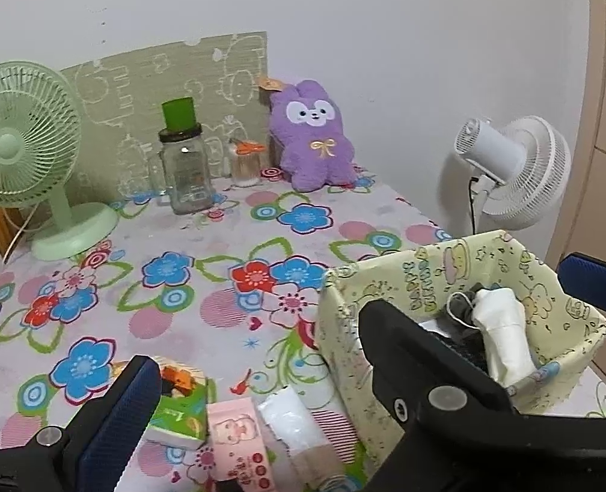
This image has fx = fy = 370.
The segment joining pixel column 280, row 215 and the floral-cloth tabletop at column 198, row 294 has a length of 8.0 inches.
From the viewpoint of this photo, the floral-cloth tabletop at column 198, row 294 is 16.6 inches away.
The photo places the white folded cloth at column 502, row 333 at a depth of 9.8 inches.
Along the camera's viewing axis, the pink cartoon-printed packet at column 240, row 445 is 9.9 inches out.
The distance from the camera to pixel column 511, row 286 comes out to 12.4 inches.
In camera coordinates, pixel column 361, row 453 has a depth of 9.9 inches.
The segment joining the white folded cloth at column 502, row 333 and the pink cartoon-printed packet at column 240, row 445 has a length of 8.6 inches.
